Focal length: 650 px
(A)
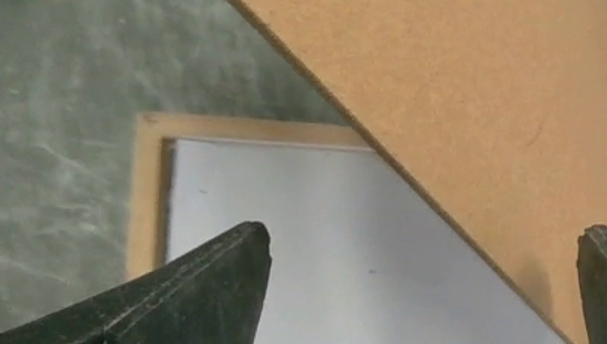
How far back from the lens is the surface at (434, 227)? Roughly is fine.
485mm, roughly.
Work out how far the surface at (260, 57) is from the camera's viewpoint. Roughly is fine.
Around 489mm.
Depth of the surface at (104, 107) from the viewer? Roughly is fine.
It's 462mm away.
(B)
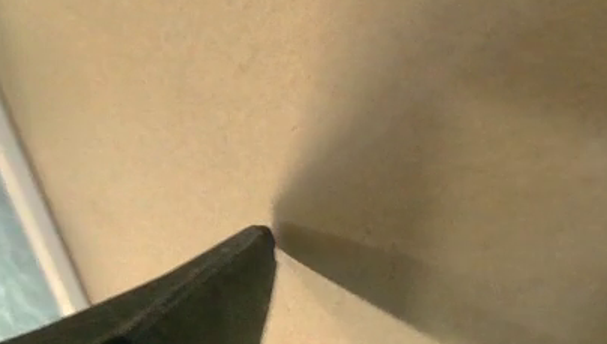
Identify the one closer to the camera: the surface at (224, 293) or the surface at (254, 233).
Looks like the surface at (224, 293).
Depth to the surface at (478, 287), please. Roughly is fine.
It's 119mm away.
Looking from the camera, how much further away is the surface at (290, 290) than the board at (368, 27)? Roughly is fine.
55mm, approximately.
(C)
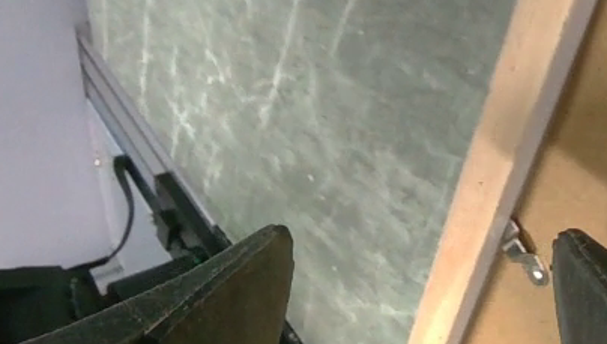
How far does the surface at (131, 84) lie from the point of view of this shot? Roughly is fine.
Close to 537mm.
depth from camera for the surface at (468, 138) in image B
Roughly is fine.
Somewhere near 109mm.
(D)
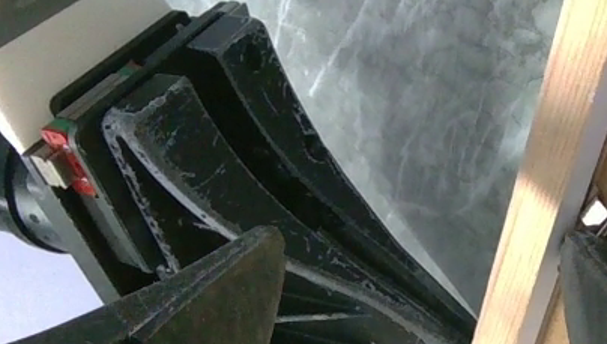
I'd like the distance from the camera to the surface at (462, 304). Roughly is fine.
I'd estimate 217mm.
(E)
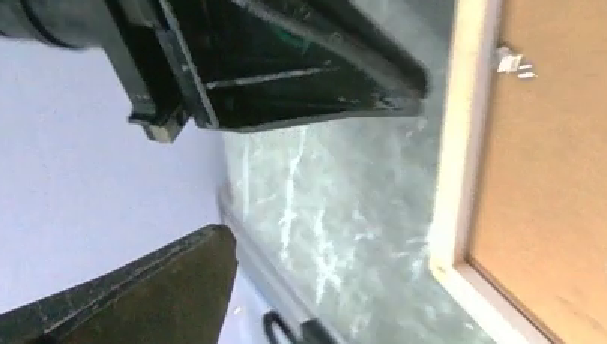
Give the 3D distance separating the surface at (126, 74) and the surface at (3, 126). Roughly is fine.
Looks like 355mm.
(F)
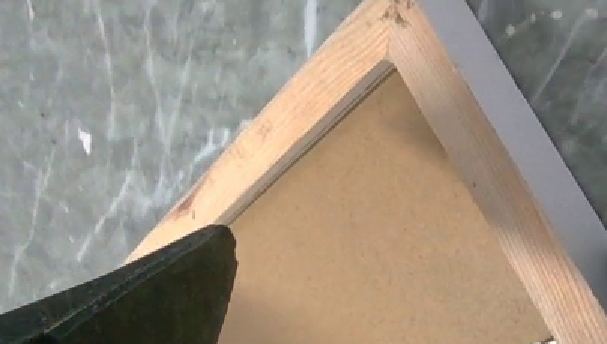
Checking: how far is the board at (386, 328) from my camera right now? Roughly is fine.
The camera is 200mm from the board at (386, 328).
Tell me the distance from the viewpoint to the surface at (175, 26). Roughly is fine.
It's 258mm away.
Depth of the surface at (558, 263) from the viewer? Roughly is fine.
I'd say 135mm.
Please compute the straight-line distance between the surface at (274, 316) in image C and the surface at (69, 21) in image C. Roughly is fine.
It comes to 542mm.
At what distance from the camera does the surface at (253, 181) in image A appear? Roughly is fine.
The surface at (253, 181) in image A sits about 467mm away.
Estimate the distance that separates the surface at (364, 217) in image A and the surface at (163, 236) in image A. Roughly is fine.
My estimate is 135mm.
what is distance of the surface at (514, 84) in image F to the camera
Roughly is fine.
Around 155mm.
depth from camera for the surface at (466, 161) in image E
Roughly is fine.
It's 239mm away.
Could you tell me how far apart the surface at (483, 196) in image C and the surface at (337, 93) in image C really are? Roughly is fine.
They're about 108mm apart.
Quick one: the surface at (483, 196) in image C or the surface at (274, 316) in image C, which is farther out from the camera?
It would be the surface at (483, 196) in image C.
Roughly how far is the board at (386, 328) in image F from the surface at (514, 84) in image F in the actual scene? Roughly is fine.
Approximately 87mm.
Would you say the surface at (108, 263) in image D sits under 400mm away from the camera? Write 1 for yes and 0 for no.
1
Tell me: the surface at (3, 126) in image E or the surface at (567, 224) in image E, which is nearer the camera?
The surface at (567, 224) in image E is the nearer one.
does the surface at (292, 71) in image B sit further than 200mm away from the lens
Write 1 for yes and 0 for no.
0
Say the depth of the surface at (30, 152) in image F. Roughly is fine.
Approximately 374mm.
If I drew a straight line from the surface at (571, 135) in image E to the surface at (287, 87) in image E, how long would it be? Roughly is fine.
Straight line: 108mm.
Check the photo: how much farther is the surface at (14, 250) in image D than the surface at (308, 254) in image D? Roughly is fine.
491mm.
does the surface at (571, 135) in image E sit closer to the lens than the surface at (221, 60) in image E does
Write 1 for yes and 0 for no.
1
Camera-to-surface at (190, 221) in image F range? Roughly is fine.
Around 243mm.
